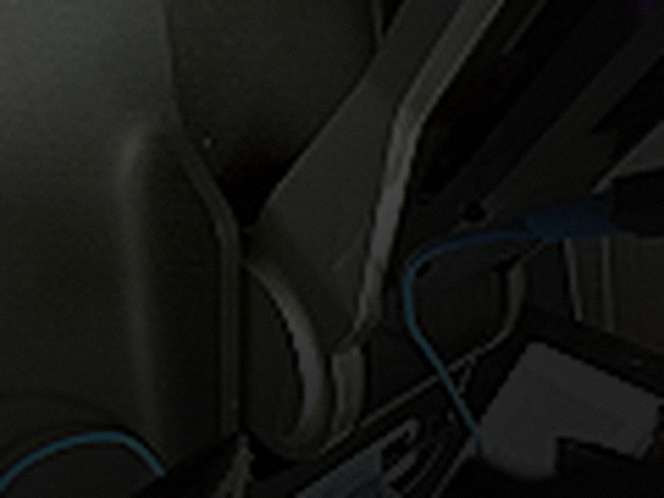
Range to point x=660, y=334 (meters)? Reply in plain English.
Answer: 1.673 meters from the camera.
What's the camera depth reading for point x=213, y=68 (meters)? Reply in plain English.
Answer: Roughly 0.281 meters from the viewpoint.
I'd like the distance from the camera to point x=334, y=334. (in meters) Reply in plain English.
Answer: Close to 0.215 meters.
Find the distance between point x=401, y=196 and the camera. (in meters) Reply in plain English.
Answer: Approximately 0.197 meters.
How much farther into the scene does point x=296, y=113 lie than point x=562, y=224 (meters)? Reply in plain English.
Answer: Looks like 0.210 meters.
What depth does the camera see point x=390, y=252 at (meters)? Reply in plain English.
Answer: I'd estimate 0.204 meters.
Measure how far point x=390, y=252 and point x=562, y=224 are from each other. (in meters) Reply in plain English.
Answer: Just about 0.092 meters.
